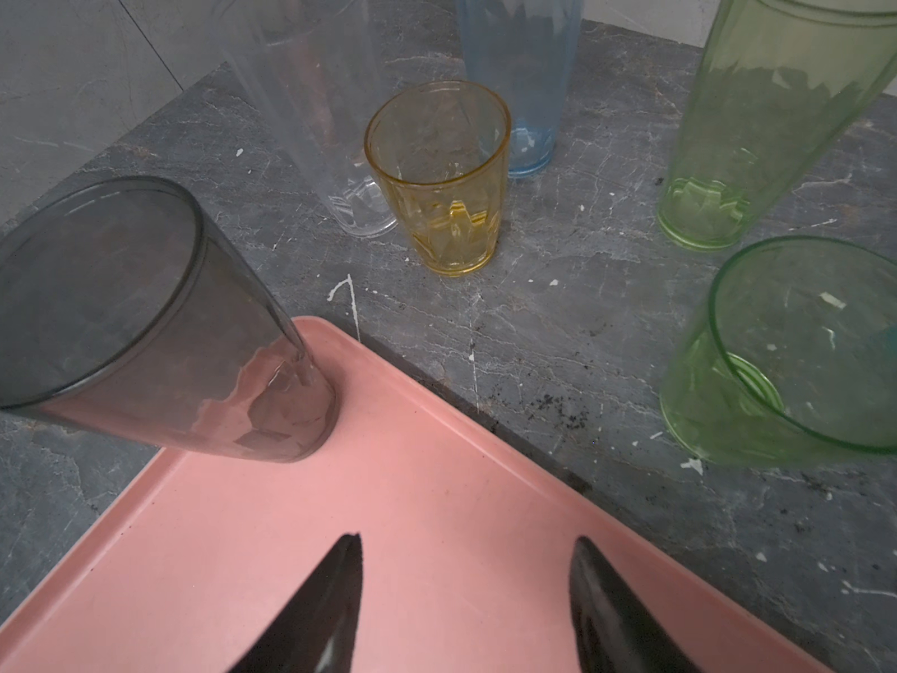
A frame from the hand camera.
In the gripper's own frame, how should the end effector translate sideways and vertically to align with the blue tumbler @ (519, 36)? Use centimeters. right 3.6 cm, up 13.5 cm
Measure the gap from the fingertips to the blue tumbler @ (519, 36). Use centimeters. about 25.0 cm
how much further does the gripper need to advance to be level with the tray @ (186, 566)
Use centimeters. about 7.4 cm
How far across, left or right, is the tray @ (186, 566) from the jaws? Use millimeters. left 153 mm
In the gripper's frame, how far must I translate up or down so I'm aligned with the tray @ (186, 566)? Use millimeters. down 116 mm
